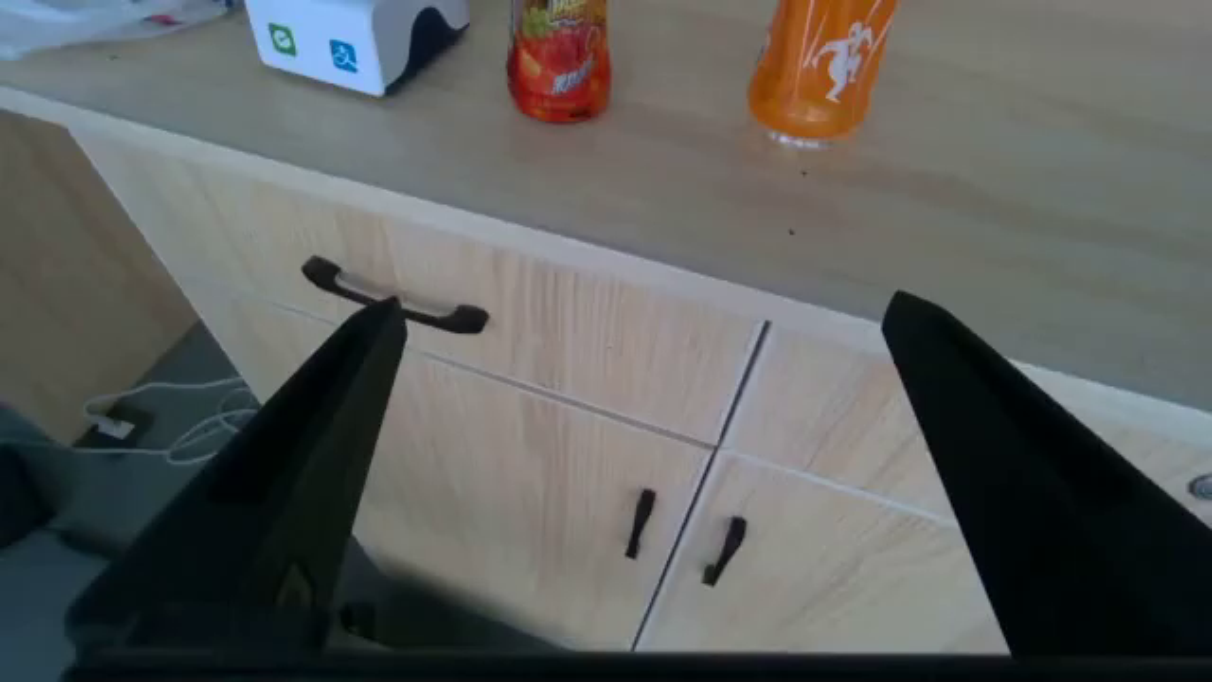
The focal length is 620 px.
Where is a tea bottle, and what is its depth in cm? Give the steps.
Location: (561, 53)
Edges: (508, 61), (610, 61)
Span in the image = 610 - 508 = 102 px
Actual span ≈ 5.8 cm
Distance = focal length * actual span / span in the image = 620 * 5.8 / 102 = 35.3 cm
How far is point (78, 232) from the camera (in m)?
1.173
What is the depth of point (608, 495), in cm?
59.2
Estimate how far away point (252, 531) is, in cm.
6.9
